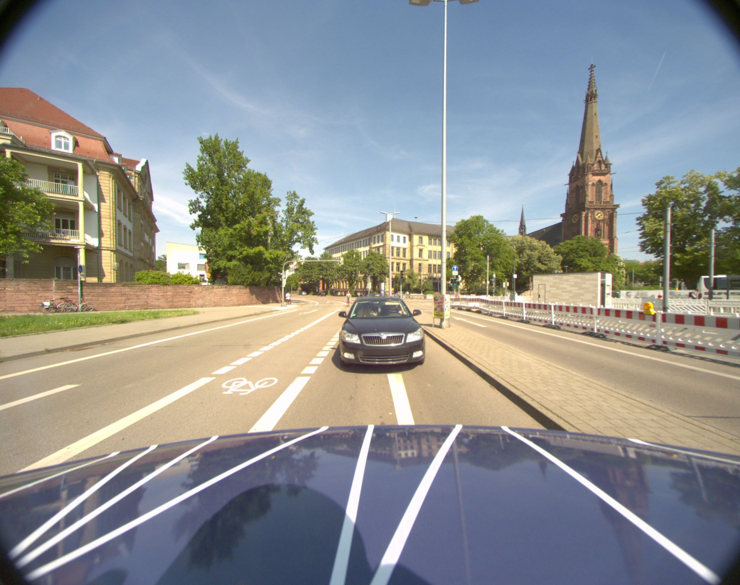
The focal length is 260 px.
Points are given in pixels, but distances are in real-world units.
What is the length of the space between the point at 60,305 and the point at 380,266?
54027 millimetres

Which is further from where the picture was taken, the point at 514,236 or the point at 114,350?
the point at 514,236

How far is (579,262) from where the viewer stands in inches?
2889

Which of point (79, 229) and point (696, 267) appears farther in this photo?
point (696, 267)

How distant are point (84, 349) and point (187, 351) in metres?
3.42

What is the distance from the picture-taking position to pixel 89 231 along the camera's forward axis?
27.8 metres

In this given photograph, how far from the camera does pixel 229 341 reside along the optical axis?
9.47m

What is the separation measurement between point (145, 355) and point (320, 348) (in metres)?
5.04

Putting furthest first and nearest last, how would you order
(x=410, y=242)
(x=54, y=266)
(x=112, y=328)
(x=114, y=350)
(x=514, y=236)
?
(x=410, y=242) > (x=514, y=236) > (x=54, y=266) > (x=112, y=328) > (x=114, y=350)

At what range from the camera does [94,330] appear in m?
11.2

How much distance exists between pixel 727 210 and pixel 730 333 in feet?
188

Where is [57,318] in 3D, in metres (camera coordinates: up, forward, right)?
(-1.32, 15.19, -18.37)

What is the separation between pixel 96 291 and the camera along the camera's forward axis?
64.0 feet

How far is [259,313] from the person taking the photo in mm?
21160

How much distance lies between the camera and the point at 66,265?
2713 centimetres

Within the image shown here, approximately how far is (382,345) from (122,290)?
2548cm

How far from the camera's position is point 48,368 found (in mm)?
6347

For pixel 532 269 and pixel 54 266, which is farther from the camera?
pixel 532 269

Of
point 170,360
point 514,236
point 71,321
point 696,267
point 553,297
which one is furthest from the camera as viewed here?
point 514,236

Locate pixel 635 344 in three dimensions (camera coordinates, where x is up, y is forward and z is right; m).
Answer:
(-1.49, 7.98, 8.12)

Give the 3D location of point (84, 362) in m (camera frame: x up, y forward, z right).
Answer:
(-1.77, 6.93, -7.65)

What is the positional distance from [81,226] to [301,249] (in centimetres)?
2130

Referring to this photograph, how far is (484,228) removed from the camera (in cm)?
6204
